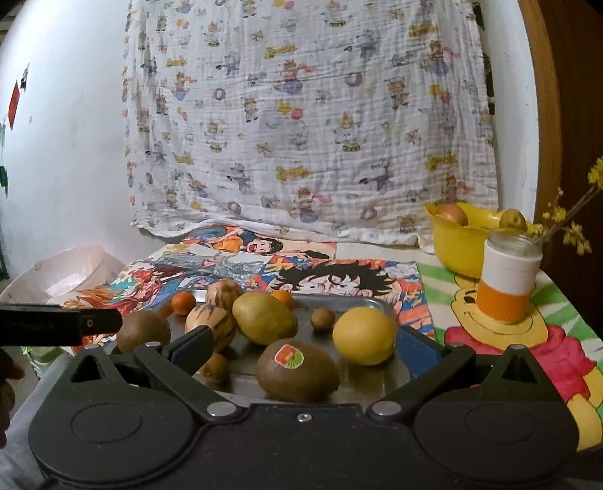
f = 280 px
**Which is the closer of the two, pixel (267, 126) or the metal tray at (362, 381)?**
metal tray at (362, 381)

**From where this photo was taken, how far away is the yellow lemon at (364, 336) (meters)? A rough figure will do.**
0.24

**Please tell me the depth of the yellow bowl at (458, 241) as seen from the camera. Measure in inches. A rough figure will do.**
15

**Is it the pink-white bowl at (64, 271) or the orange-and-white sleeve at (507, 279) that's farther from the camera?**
pink-white bowl

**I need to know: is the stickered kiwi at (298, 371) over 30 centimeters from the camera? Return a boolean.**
False

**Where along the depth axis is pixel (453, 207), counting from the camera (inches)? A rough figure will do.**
18

